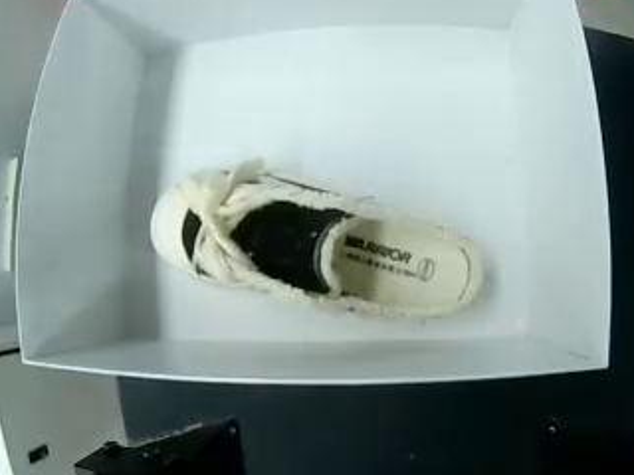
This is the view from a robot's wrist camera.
Input: In three-dimensional space, how far apart are the spot at x=230, y=18 and the spot at x=317, y=266?
(A) 513 mm (B) 129 mm (C) 257 mm
Output: C
Input: What's the length of the vector from the spot at x=310, y=268 to the spot at x=617, y=183?
(A) 70 mm (B) 291 mm (C) 593 mm (D) 142 mm
Output: B
Input: Give the 3D distance separating the spot at x=545, y=212 and the spot at x=72, y=76.
(A) 177 mm (B) 394 mm (C) 264 mm
Output: B
Input: If you measured from the camera, would the spot at x=545, y=212 or the spot at x=230, y=18 be closer?
(A) the spot at x=545, y=212 (B) the spot at x=230, y=18
Output: A
Input: More than 500 mm between the camera and the spot at x=107, y=119?
(A) No (B) Yes
Output: A
